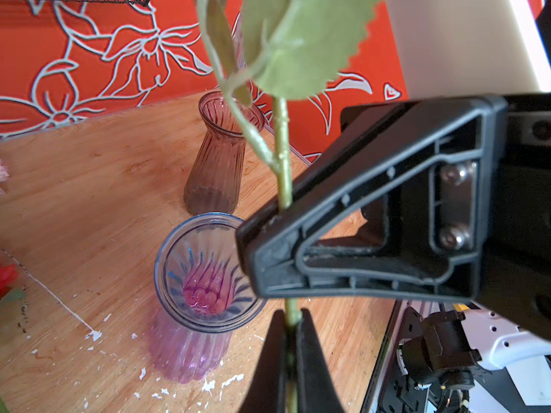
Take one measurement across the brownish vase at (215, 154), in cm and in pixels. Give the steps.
Actual span ≈ 7.5 cm
Edges: (198, 152), (243, 158)
Span in the image = √((243 − 198)² + (158 − 152)²) = 45 px
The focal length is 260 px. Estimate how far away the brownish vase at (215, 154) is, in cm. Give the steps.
Distance = focal length × actual span / span in the image = 260 × 7.5 / 45 = 43.3 cm
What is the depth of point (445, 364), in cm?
38.1
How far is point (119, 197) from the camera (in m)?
0.46
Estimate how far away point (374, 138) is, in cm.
9.5
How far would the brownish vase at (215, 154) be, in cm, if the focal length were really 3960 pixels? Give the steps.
Distance = focal length × actual span / span in the image = 3960 × 7.5 / 45 = 660.0 cm
